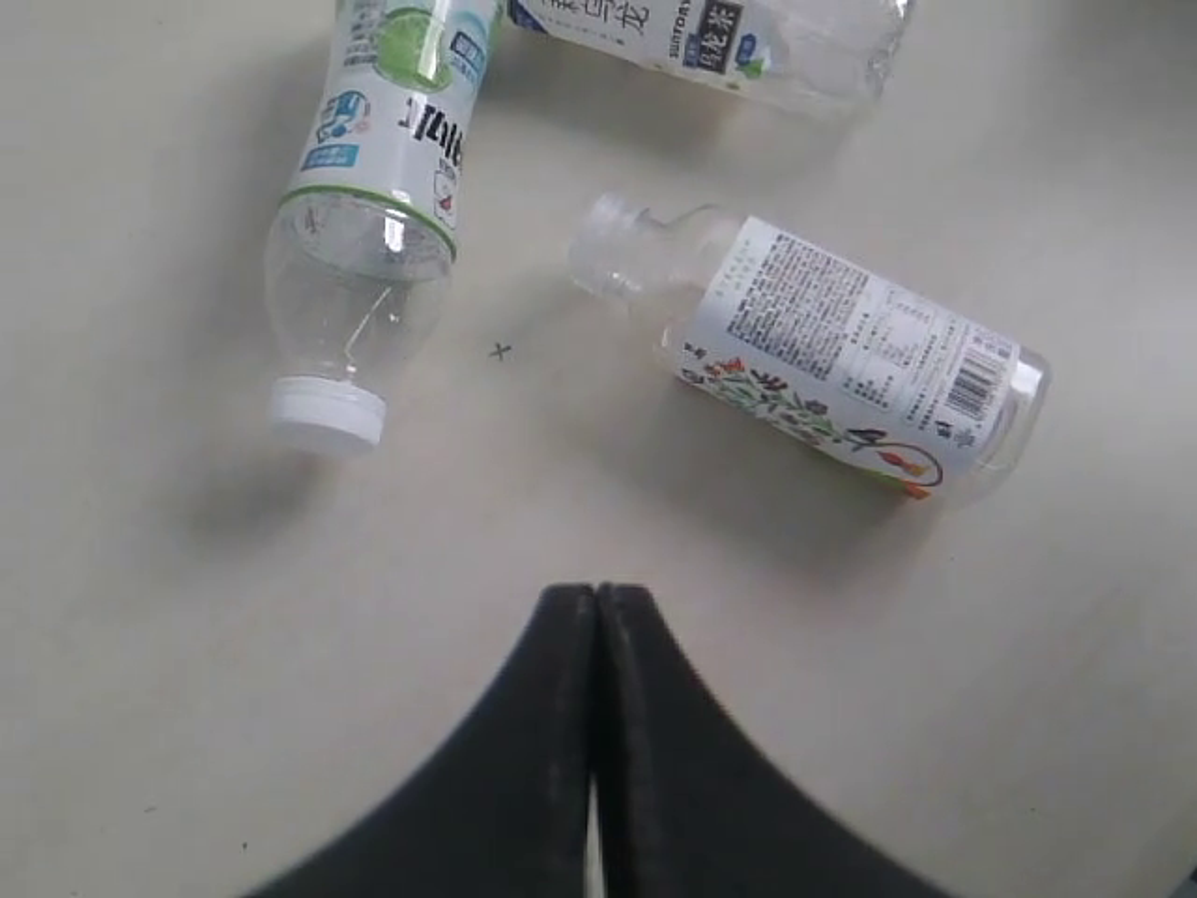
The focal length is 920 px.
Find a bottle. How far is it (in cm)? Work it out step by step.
Pixel: (883, 378)
Opposite edges: (579, 233), (1022, 446)
Size in pixels = √((1022 − 579)² + (446 − 233)²) = 492 px
Physical size ≈ 18.0 cm
Depth = focal length × physical size ÷ size in pixels = 920 × 18.0 ÷ 492 = 33.7 cm
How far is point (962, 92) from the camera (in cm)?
44.8
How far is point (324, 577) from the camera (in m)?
0.354
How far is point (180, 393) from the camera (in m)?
0.378
